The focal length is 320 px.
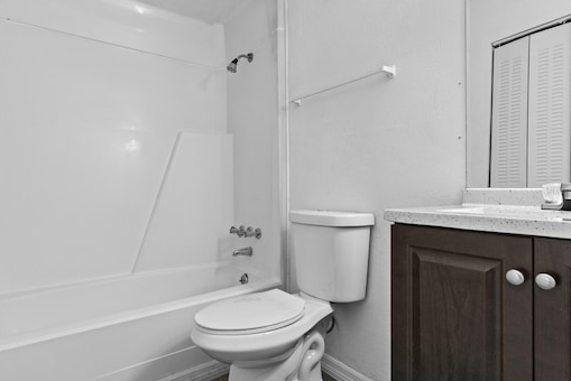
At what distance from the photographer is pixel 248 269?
2.23m

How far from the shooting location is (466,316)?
723 millimetres

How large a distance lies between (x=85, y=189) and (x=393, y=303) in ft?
6.29

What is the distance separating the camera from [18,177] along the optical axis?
5.71ft

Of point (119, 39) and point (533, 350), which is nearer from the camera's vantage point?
point (533, 350)

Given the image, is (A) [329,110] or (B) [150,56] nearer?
(A) [329,110]

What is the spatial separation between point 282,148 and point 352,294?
0.94 m

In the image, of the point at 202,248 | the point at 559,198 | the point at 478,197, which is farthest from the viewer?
the point at 202,248

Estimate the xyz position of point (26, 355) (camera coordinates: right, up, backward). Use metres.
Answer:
(-0.95, -0.61, -1.14)

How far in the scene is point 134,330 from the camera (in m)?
1.37

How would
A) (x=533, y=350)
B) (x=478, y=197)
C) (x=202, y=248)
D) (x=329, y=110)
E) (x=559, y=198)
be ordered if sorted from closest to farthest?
(x=533, y=350) → (x=559, y=198) → (x=478, y=197) → (x=329, y=110) → (x=202, y=248)

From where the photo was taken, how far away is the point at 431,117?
125cm

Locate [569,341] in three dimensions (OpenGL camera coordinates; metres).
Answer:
(0.50, -0.27, -0.58)

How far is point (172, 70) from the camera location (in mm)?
2302

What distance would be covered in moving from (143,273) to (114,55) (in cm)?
147

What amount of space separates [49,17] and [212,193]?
148cm

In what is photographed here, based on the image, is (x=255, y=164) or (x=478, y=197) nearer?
(x=478, y=197)

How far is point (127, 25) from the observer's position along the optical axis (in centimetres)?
212

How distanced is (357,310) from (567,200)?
97 centimetres

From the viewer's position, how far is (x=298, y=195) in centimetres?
189

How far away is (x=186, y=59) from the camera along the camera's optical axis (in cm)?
237

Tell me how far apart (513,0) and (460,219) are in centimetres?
84

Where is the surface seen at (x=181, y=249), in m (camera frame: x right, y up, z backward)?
(-0.76, -0.43, -2.29)
